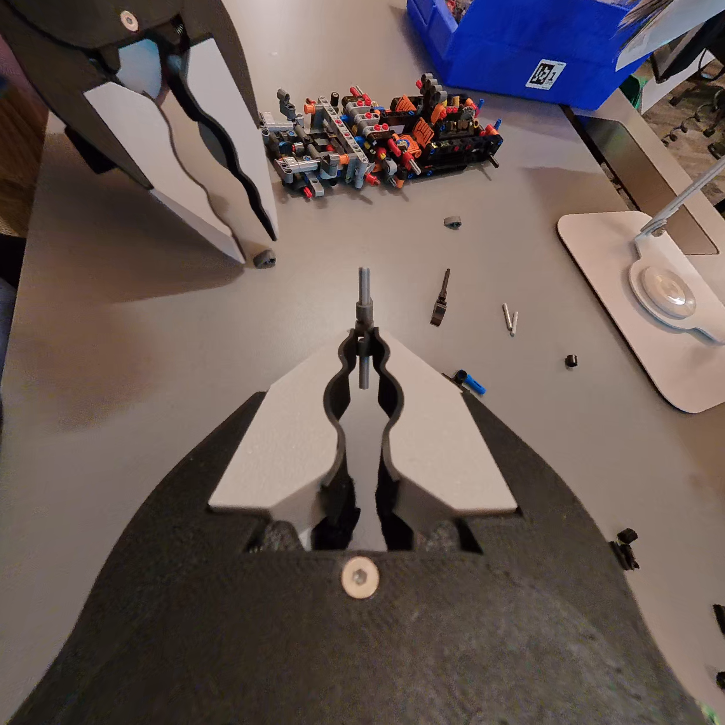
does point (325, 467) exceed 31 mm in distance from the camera yep
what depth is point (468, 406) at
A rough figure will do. About 9 cm.
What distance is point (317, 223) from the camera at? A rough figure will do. 26 cm from the camera.
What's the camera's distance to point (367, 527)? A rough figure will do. It's about 18 cm away.
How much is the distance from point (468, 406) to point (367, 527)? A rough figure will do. Straight line: 12 cm.
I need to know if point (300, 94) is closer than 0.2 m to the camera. nope
